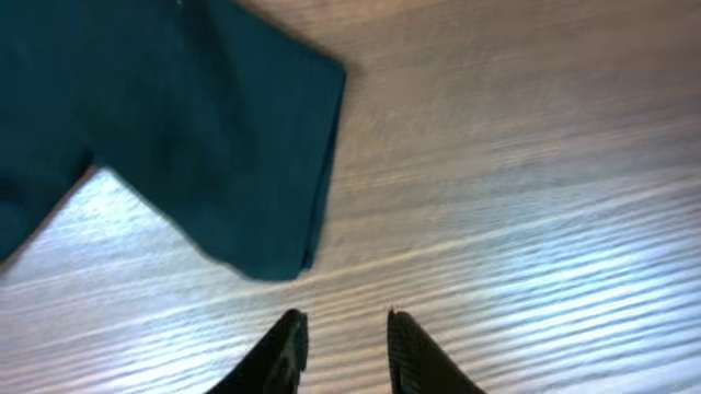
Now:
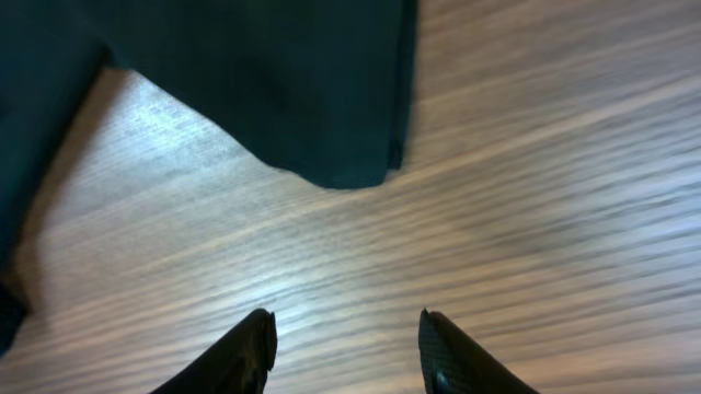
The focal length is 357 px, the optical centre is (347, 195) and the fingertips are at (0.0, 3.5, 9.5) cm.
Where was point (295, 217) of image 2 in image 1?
[221, 302]
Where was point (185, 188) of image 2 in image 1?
[125, 271]
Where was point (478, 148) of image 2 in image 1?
[366, 261]
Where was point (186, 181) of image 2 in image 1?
[128, 264]
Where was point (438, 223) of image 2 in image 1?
[336, 314]
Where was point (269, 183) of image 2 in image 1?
[204, 272]
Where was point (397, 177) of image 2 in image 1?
[307, 277]
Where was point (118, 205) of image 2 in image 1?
[52, 280]
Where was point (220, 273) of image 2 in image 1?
[144, 347]
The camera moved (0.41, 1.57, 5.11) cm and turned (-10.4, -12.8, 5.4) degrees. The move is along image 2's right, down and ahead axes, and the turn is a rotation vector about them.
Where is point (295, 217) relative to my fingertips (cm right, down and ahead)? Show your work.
Same point in image 1: (221, 302)
Lens distortion: small
Corrected for the turn = (221, 302) rotated by (10.4, 12.8, -5.4) degrees = (315, 238)
Parallax in y = 238 - 217 = 21 px
Pixels from centre = 238 - 195 = 43 px
Depth = (focal length × move down - pixels from centre × move ahead) / parallax = (357 × 1.57 - 43 × 5.11) / 21 = (560.49 - 219.73) / 21 = 340.76 / 21 = 16.2 cm
Right of the camera = (x - centre x) × depth / focal length = (295 - 347) × 16.2 / 357 = -2.4 cm
Down from the camera = (y - centre y) × depth / focal length = (217 - 195) × 16.2 / 357 = 1.0 cm
Offset = (right, down, depth) - fingertips = (-2.4, 1.0, 16.2) - (0.0, 3.5, 9.5) = (-2.4, -2.5, 6.7) cm
Between the fingers? no
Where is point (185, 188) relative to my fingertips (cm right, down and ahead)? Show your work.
Same point in image 1: (125, 271)
Lens distortion: small
Corrected for the turn = (125, 271) rotated by (10.4, 12.8, -5.4) degrees = (231, 215)
Parallax in x = 231 - 185 = 46 px
Pixels from centre = 231 - 347 = -116 px
Depth = (focal length × move right - pixels from centre × move ahead) / parallax = (357 × 0.41 - (-116) × 5.11) / 46 = (146.37 - (-592.76)) / 46 = 739.13 / 46 = 16.1 cm
Right of the camera = (x - centre x) × depth / focal length = (185 - 347) × 16.1 / 357 = -7.3 cm
Down from the camera = (y - centre y) × depth / focal length = (188 - 195) × 16.1 / 357 = -0.3 cm
Offset = (right, down, depth) - fingertips = (-7.3, -0.3, 16.1) - (0.0, 3.5, 9.5) = (-7.3, -3.8, 6.6) cm
Between the fingers? no
